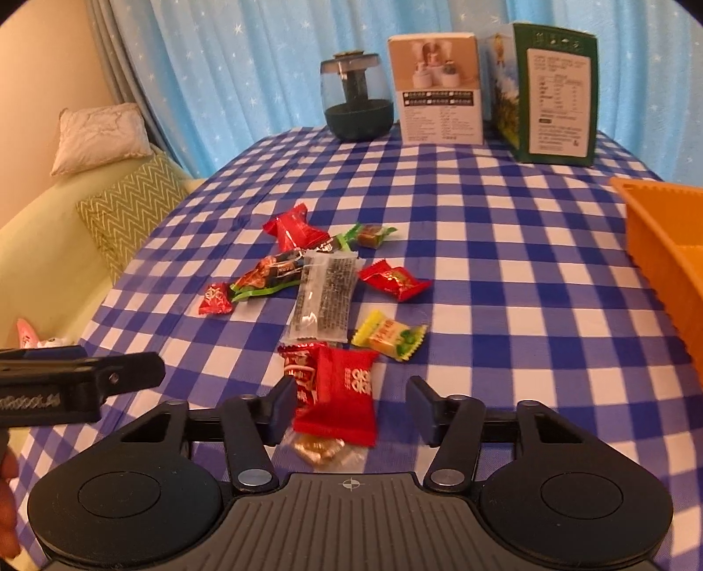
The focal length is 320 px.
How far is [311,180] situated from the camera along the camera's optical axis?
17.12 inches

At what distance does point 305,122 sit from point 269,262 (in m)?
0.81

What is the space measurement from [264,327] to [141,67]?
54.58 inches

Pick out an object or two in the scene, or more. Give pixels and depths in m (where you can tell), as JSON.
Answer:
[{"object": "checked tablecloth", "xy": [505, 272], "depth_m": 0.250}, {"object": "clear-wrapped brown candy", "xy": [323, 448]}, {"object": "grey sachet", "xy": [325, 299], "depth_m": 0.234}, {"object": "yellow candy", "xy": [389, 336], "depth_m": 0.214}, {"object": "small red candy", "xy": [393, 281], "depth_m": 0.242}, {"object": "red packet", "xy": [341, 395], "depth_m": 0.179}]

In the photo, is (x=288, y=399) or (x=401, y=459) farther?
(x=401, y=459)

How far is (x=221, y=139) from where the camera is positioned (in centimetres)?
108.5

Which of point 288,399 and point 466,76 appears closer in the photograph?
point 288,399

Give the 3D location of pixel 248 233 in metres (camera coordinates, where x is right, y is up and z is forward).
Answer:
(-0.119, 0.082, 0.368)

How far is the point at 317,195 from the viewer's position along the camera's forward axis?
1.294 ft

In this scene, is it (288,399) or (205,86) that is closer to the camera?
(288,399)

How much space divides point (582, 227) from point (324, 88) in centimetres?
47.5

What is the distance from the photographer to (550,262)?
248mm

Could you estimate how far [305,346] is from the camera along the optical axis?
214mm

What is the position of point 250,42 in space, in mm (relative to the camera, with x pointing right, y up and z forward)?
(-294, 773, 711)

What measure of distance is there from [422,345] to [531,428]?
0.15m

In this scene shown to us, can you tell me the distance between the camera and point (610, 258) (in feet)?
0.77

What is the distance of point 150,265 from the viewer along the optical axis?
36.6 cm

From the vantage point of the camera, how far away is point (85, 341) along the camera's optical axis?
0.29 m
